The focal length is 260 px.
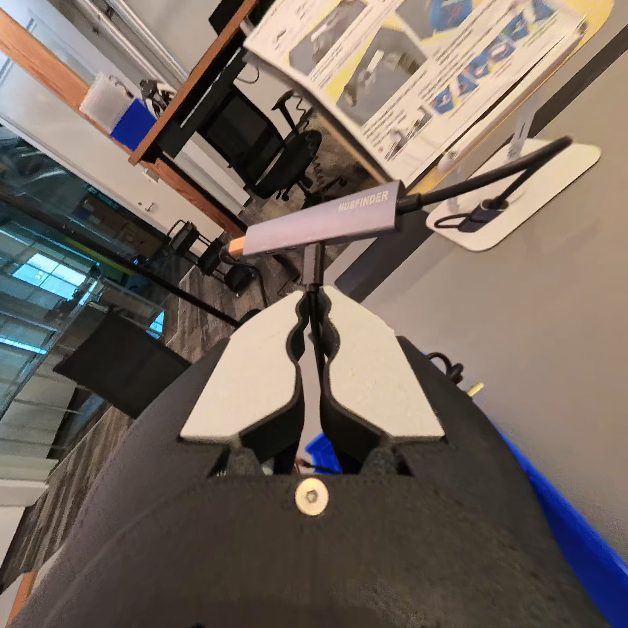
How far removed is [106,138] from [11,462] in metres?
4.203

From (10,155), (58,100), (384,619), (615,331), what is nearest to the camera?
(384,619)

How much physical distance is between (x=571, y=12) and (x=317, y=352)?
21.30 inches

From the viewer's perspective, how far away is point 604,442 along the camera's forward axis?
0.269 m

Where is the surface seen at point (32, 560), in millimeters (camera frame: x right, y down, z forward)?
(-2881, 2520, 2694)

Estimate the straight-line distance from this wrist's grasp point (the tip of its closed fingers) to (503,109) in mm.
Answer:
397

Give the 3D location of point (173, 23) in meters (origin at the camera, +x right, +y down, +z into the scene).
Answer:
(-1.617, -3.338, 3.026)

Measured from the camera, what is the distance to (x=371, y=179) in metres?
2.096

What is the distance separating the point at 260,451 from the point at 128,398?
1.250 meters

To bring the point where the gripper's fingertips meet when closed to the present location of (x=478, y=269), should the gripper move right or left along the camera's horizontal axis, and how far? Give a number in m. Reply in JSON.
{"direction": "right", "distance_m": 0.275}

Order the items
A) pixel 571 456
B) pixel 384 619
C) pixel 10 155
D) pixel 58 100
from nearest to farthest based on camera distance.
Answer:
pixel 384 619 → pixel 571 456 → pixel 58 100 → pixel 10 155

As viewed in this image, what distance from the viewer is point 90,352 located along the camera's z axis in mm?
935

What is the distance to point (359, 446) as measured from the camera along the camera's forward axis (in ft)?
0.224

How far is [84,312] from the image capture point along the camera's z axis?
12.884 feet

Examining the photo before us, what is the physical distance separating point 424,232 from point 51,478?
17.716 ft

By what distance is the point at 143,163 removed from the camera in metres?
2.088

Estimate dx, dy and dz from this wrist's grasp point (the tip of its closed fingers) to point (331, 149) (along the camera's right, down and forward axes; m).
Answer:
(0.196, -1.796, 2.760)

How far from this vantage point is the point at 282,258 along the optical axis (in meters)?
2.199

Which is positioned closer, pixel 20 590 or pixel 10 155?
pixel 20 590

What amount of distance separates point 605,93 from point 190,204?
13.014 ft

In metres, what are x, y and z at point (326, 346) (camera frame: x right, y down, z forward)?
(0.005, 0.013, 0.102)

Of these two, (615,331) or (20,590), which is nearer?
(615,331)

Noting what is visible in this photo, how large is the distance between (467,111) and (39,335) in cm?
577.6

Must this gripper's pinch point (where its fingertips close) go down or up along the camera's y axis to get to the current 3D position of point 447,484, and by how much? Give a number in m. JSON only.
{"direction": "down", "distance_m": 0.046}

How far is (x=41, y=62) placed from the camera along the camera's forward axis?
5.456 feet

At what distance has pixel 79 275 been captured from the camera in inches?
164.76
